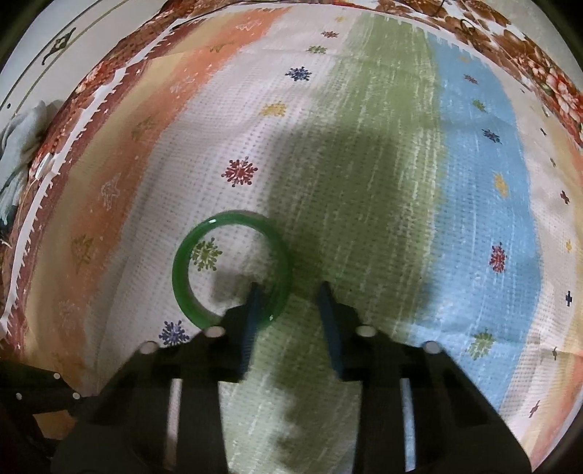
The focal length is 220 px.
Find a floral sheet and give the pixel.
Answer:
(540,55)

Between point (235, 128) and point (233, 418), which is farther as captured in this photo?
point (235, 128)

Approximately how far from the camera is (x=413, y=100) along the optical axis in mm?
148

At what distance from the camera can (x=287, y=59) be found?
17.7 centimetres

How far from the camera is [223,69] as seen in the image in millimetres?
183

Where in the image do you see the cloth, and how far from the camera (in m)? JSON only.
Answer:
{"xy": [364, 146], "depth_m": 0.139}

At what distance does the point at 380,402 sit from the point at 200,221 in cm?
13.5

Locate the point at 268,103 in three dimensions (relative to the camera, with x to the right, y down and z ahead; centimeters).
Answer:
(-1.9, -10.7, 15.8)

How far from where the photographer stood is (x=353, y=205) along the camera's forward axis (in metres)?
0.129

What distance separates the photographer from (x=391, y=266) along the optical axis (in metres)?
0.117

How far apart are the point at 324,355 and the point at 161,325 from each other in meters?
0.103

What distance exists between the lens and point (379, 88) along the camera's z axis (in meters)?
0.155

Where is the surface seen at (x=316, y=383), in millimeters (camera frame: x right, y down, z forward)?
(14, 81, 104)

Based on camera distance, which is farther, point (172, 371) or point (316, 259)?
point (316, 259)

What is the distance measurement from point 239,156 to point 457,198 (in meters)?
0.154

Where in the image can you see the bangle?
(180, 271)

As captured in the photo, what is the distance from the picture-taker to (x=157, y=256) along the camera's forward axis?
0.436ft

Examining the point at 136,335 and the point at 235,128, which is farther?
the point at 235,128

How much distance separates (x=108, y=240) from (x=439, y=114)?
303 mm

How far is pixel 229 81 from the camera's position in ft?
0.571
